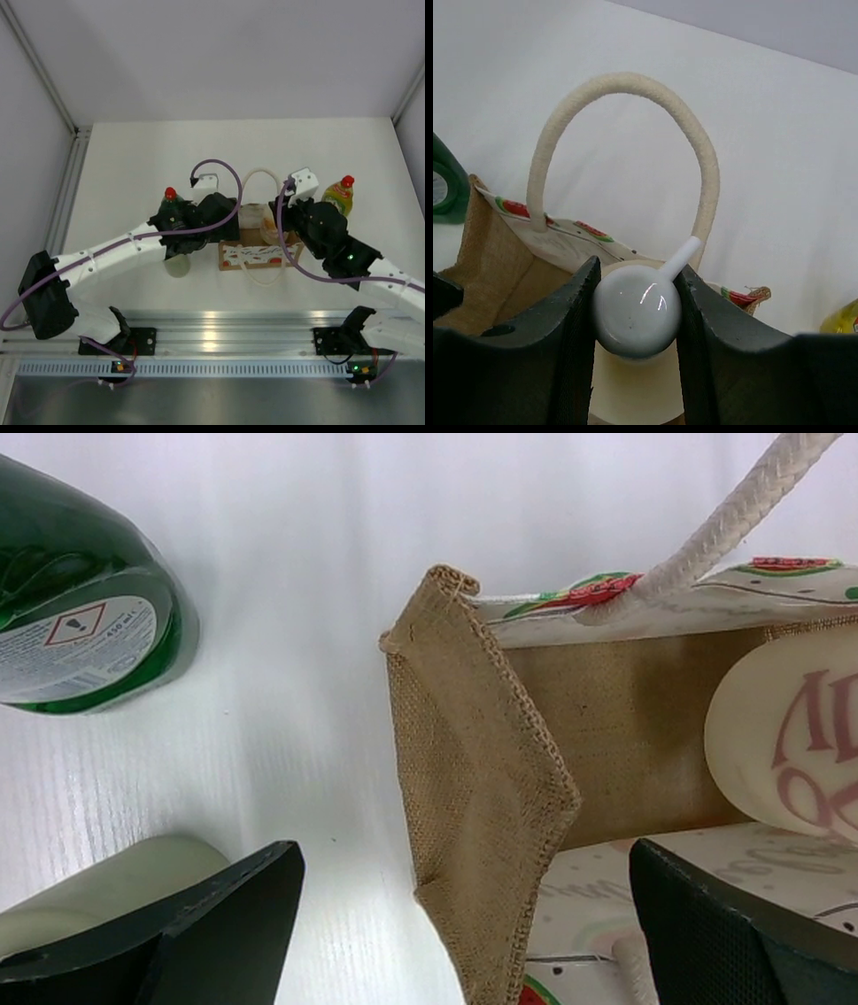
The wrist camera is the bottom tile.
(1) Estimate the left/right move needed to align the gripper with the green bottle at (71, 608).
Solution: left: 10.6 centimeters
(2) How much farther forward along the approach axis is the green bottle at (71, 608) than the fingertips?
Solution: 5.2 centimeters
